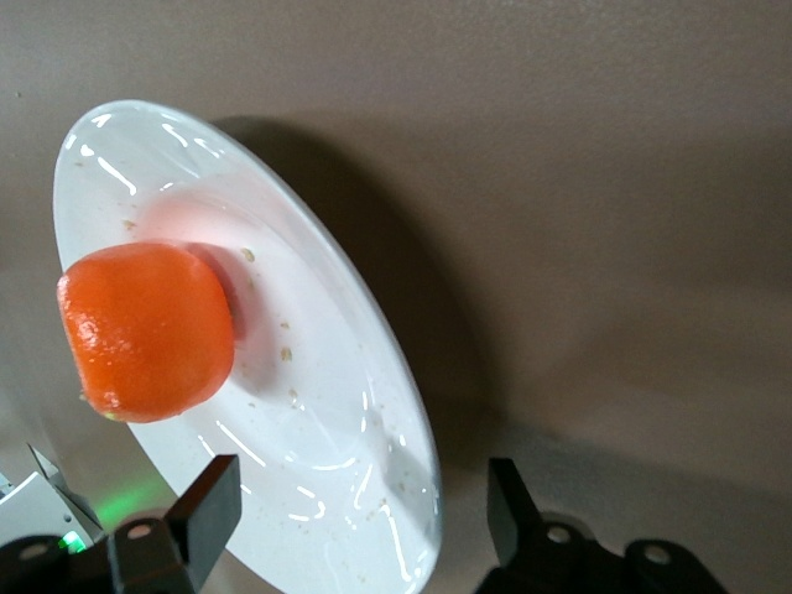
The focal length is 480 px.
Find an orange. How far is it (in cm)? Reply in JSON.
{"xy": [144, 306], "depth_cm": 16.9}
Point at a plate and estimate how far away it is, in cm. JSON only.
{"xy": [317, 408], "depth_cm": 19.4}
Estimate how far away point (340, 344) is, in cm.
16.8
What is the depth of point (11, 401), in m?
0.629
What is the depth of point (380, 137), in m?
0.140
